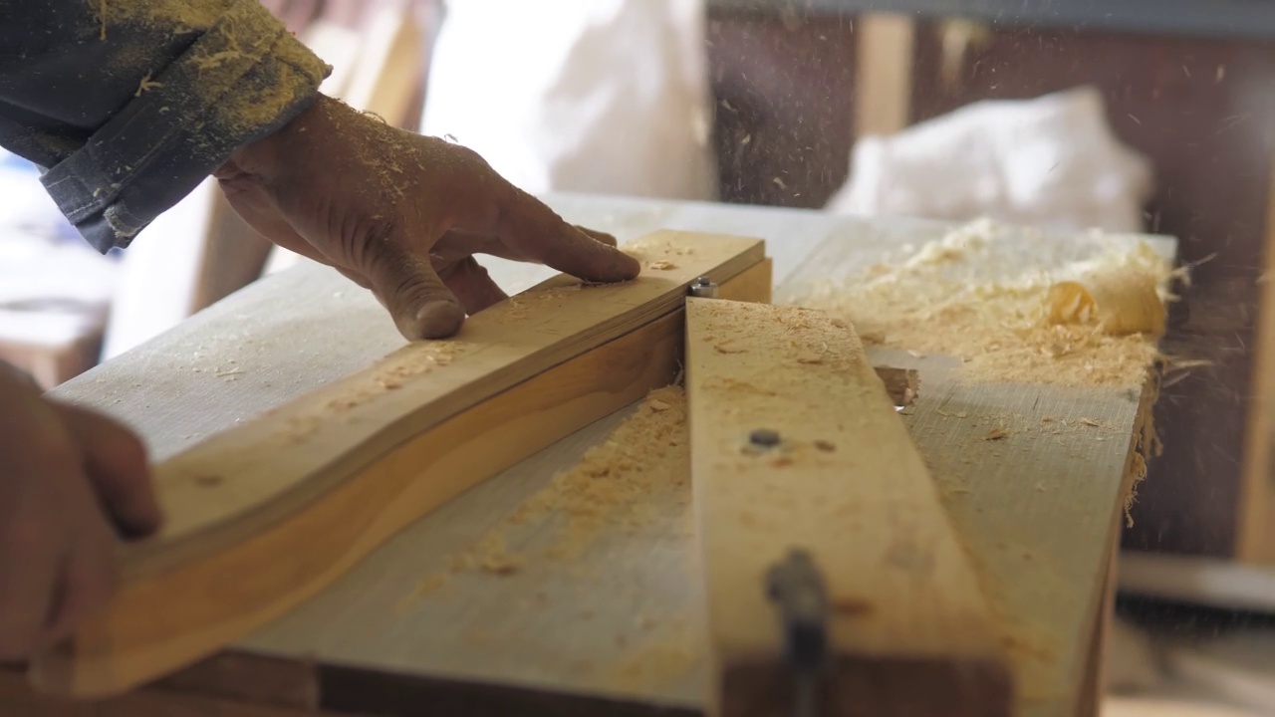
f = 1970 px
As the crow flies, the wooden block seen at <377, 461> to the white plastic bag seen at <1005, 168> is one hundred four centimetres.
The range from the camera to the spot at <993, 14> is one hundred seventy-five centimetres.
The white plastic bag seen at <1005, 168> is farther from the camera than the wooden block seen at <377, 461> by ninety-one centimetres.
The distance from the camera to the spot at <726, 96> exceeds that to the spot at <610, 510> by ninety-four centimetres.
